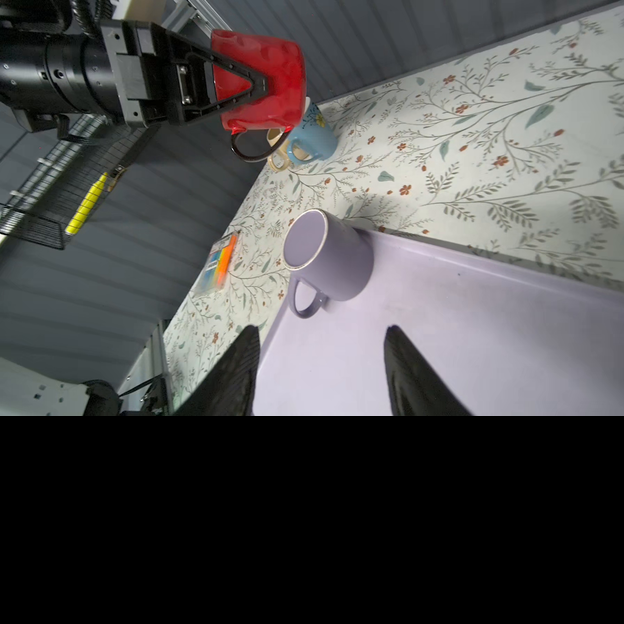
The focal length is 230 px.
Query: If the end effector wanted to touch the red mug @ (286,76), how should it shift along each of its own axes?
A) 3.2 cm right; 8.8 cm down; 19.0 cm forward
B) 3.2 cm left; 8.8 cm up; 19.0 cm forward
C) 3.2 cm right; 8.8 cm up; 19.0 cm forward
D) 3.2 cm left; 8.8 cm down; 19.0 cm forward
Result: B)
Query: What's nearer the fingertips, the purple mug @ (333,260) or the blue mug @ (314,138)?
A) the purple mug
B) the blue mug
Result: A)
